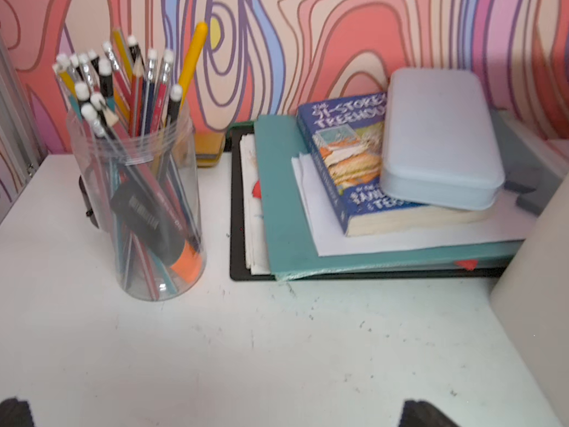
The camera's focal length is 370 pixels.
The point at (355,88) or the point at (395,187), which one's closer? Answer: the point at (395,187)
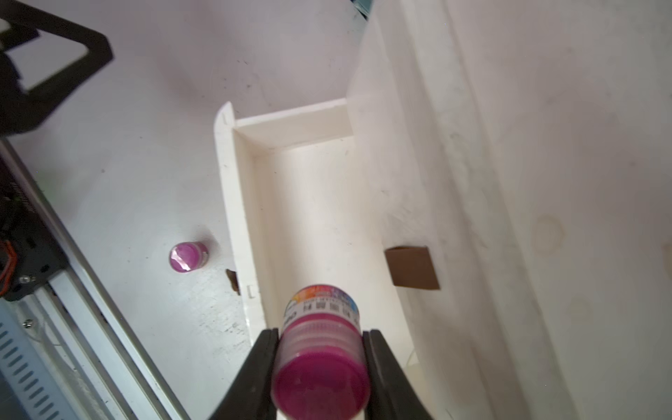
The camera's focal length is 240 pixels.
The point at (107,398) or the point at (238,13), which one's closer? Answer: the point at (107,398)
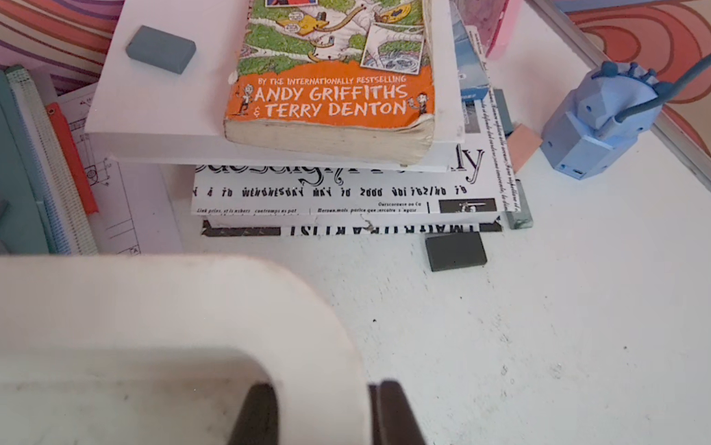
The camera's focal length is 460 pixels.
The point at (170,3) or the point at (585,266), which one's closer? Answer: the point at (170,3)
